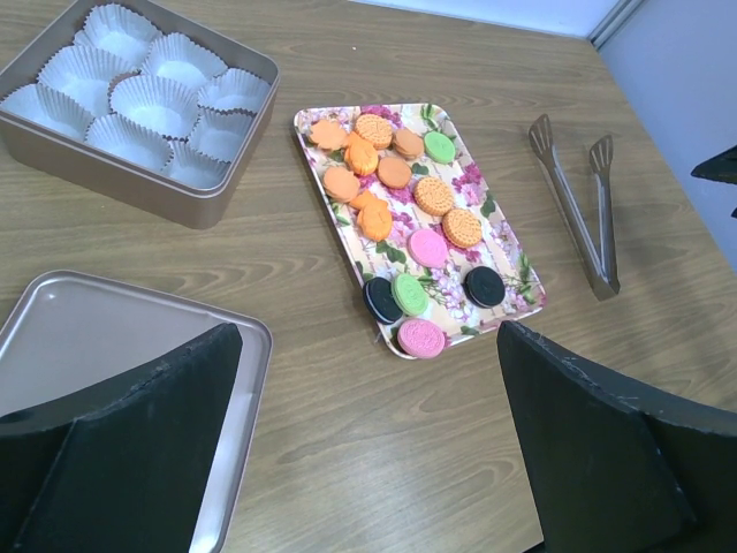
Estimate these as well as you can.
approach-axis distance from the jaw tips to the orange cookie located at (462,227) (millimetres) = 286
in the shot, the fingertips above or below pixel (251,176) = below
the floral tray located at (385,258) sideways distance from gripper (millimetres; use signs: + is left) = -16
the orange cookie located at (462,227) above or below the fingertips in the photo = above
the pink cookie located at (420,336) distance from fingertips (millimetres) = 281
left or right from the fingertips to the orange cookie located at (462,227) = right
